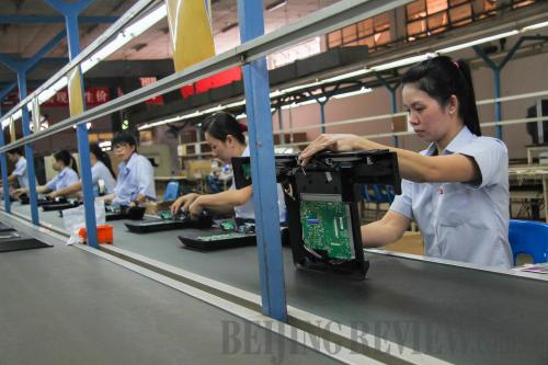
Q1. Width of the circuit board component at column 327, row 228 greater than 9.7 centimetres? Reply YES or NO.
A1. YES

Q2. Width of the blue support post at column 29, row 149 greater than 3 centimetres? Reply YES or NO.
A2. YES

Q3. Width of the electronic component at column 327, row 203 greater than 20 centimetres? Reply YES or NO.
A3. YES

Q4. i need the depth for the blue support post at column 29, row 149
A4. around 448 centimetres

